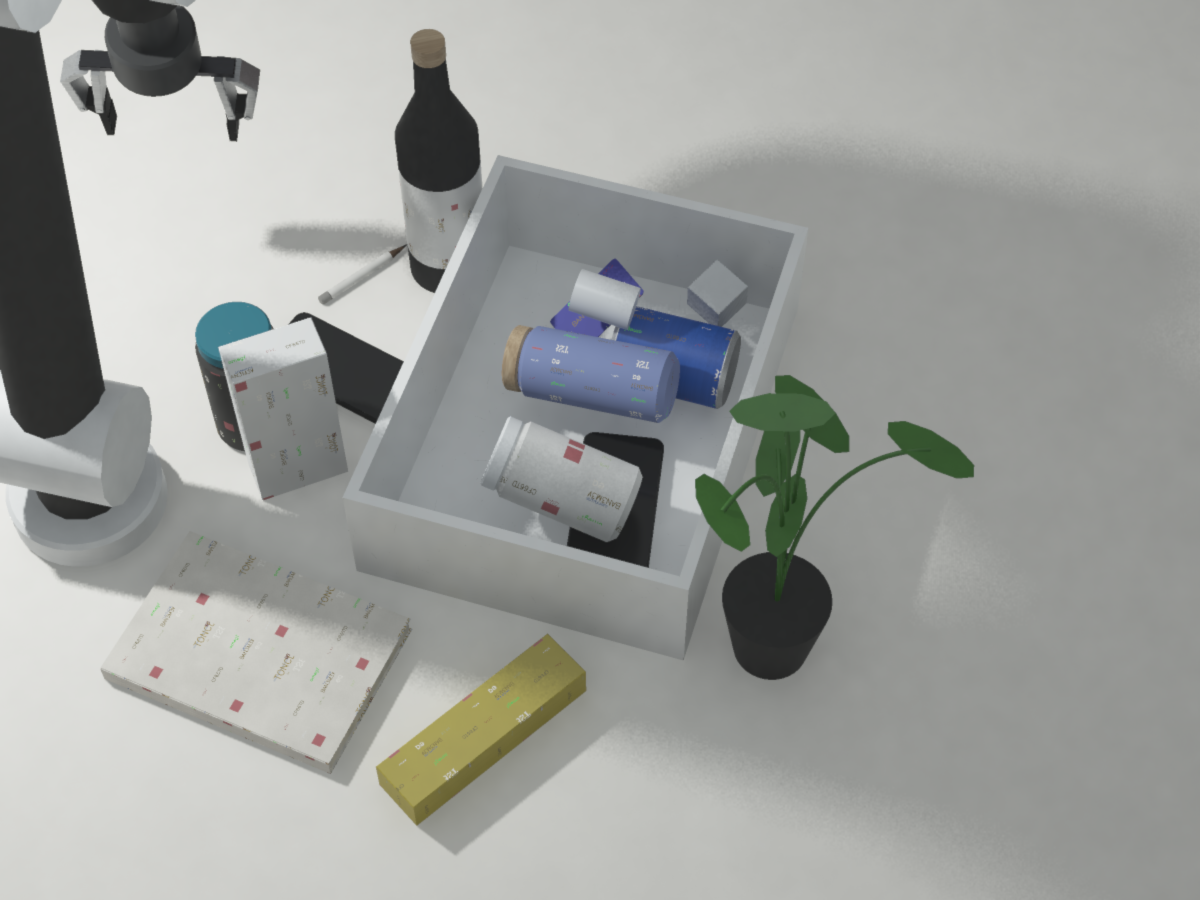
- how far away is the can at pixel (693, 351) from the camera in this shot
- Relative to the camera, the can at pixel (693, 351) sits at a depth of 1.8 m.
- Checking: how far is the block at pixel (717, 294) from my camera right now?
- Judging by eye, the block at pixel (717, 294) is 1.9 m from the camera.
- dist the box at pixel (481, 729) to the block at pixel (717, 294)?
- The distance of the box at pixel (481, 729) from the block at pixel (717, 294) is about 0.5 m.
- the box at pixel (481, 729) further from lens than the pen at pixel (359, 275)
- No
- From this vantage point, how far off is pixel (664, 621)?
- From where the picture was taken, pixel (664, 621) is about 1.7 m away.
